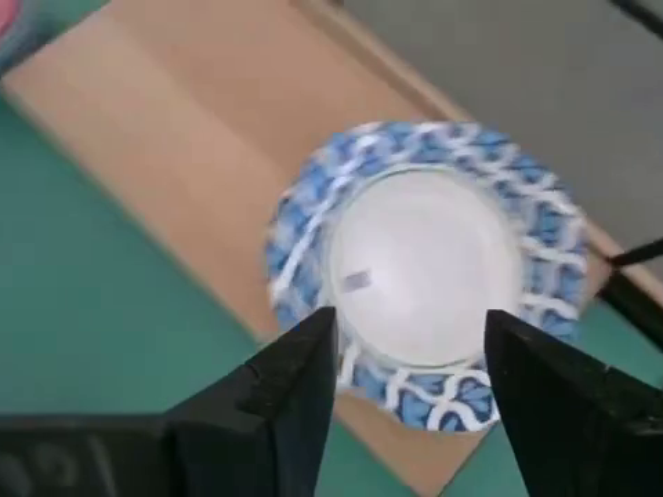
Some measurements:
[request] How far is point (529, 145) from me, looking through this camera?
A: 20 inches
B: 81 inches
C: 32 inches
D: 51 inches
[reply] D
[request] Which has more distance from the camera: point (558, 116) or point (10, 343)?
A: point (558, 116)
B: point (10, 343)
[reply] A
[request] hey which is further back, point (71, 262) or point (336, 280)
A: point (336, 280)
B: point (71, 262)
[reply] B
[request] Between point (460, 356) and point (558, 116), how far is it?
A: 27 inches
B: 52 inches
C: 101 inches
[reply] B
[request] What distance separates point (303, 354) from the camera?
A: 3 inches
B: 2 inches
[reply] A
[request] Let me check the distance from point (336, 280) to point (303, 354).
A: 12 inches
B: 5 inches
C: 8 inches
D: 3 inches
[reply] C
[request] Distance of point (460, 356) from the lens?
A: 5 inches
B: 10 inches
C: 7 inches
D: 15 inches
[reply] B
[request] Can you estimate how far point (71, 262) is from point (529, 145)?
A: 50 inches
B: 32 inches
[reply] A
